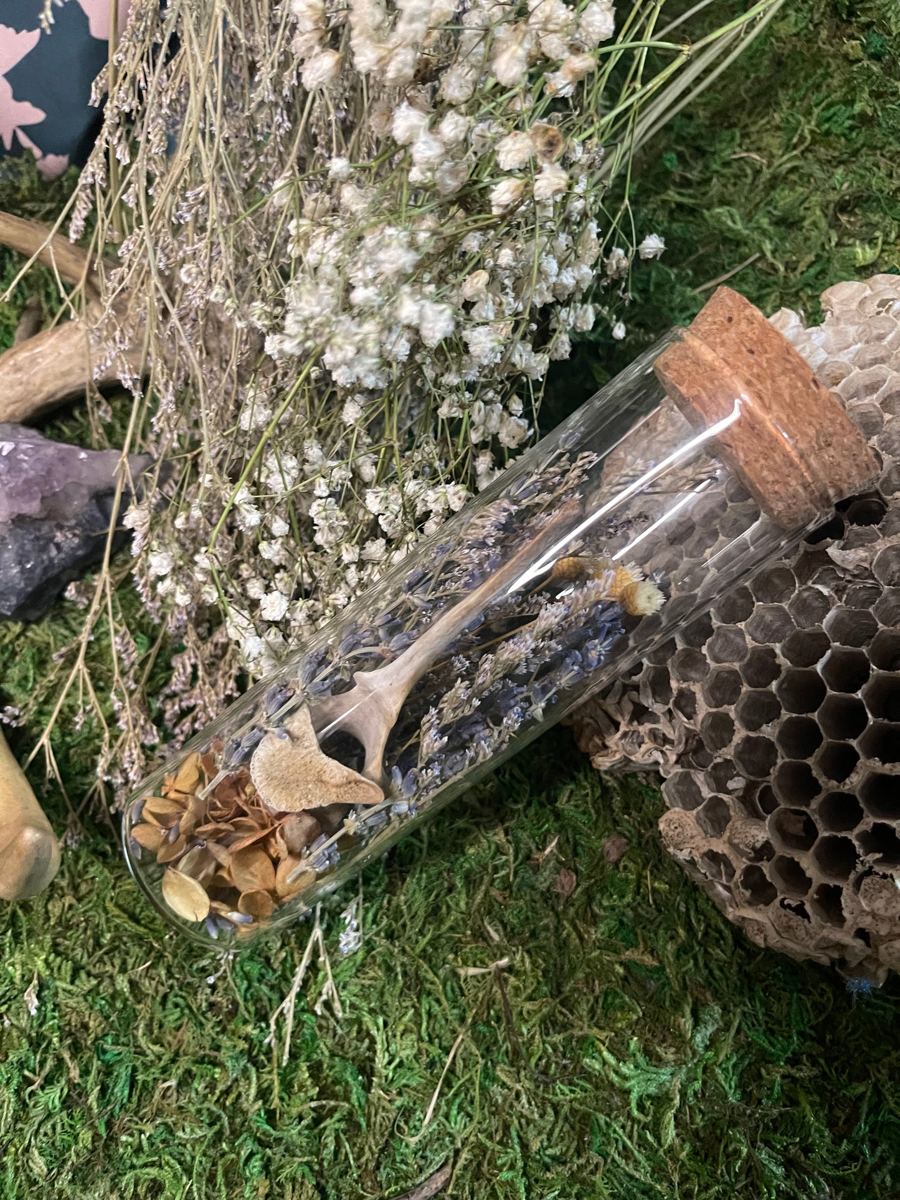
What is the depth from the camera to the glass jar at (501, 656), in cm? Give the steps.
Opposite edges: (164, 912), (814, 372)
Actual size parallel to the image plane ≈ 13.9 cm
Size in pixels = √((814 − 164)² + (912 − 372)²) = 845 px
Focal length ≈ 900 px
Distance = focal length × actual size / size in pixels = 900 × 13.9 / 845 = 14.8 cm
